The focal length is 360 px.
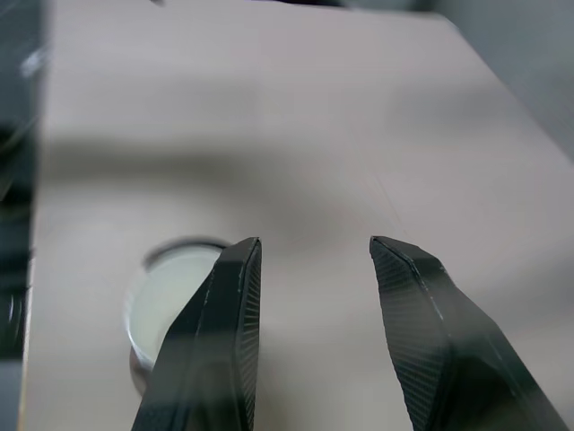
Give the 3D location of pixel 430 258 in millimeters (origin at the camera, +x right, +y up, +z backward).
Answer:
(33, -9, -78)

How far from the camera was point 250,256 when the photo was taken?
0.080 meters

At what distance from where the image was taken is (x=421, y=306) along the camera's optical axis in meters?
0.068

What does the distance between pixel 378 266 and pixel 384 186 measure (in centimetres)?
38.9

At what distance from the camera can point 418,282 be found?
7.0cm

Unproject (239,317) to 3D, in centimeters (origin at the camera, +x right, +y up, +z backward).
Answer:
(-0.8, -1.8, -6.4)

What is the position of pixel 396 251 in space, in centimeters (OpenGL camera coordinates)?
(2.6, -0.8, -8.0)

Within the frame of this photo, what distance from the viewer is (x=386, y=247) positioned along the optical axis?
0.282 ft

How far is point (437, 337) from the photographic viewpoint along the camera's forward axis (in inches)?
2.49

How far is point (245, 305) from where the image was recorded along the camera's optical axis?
0.067m

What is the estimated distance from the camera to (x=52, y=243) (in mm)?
331

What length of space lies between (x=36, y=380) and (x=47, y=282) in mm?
81

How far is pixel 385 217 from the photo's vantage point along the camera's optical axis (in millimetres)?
427

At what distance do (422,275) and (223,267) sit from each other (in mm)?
41

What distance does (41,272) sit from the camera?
31.6cm
